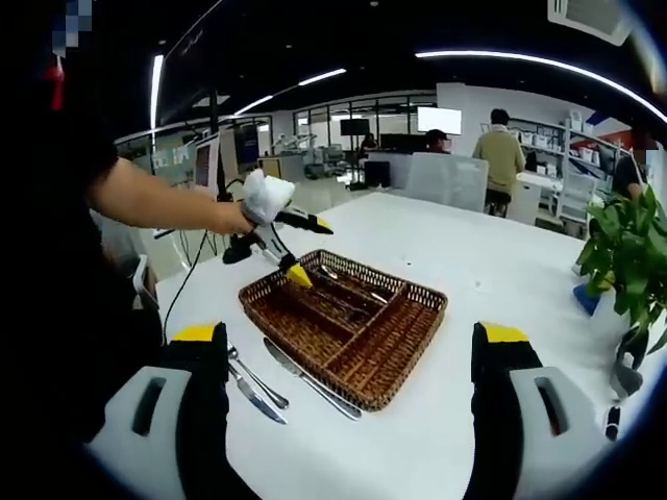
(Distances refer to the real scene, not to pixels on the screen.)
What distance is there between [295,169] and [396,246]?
4816mm

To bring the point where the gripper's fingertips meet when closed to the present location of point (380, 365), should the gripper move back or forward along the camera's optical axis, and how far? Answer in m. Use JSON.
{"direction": "forward", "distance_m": 0.178}

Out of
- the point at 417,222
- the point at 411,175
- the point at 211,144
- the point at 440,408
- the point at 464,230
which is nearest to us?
the point at 440,408

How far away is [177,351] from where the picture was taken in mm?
62

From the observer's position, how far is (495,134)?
1660 millimetres

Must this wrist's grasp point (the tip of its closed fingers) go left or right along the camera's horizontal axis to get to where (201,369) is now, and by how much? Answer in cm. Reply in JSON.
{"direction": "left", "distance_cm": 6.6}

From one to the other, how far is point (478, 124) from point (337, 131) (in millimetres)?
3587

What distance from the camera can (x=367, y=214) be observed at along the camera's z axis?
0.952 metres

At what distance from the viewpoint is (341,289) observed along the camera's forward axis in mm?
456

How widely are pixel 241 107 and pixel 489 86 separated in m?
6.271

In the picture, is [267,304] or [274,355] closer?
[274,355]

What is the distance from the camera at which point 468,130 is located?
3940mm

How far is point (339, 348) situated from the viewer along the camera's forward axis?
340mm

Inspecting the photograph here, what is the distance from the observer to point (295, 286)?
0.503 meters

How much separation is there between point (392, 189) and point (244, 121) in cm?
451.3

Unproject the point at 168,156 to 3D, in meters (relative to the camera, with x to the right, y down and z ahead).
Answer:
(-4.598, -1.975, 4.130)

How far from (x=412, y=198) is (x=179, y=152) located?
6025mm

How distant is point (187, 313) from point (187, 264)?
217.2 centimetres

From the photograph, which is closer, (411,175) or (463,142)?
(411,175)

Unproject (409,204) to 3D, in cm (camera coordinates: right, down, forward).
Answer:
(32.2, -13.9, 106.7)

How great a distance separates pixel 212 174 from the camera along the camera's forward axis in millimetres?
645

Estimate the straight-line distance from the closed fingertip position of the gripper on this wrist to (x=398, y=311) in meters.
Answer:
0.319

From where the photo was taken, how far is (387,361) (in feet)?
1.016

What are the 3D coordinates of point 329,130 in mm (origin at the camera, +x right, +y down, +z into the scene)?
(-391, -2695, 5400)

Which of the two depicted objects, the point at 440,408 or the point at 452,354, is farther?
the point at 452,354

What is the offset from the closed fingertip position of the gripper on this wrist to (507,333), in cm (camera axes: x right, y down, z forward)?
(6.2, -0.9, -5.6)

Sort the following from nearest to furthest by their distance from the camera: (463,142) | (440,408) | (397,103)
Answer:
(440,408) < (463,142) < (397,103)
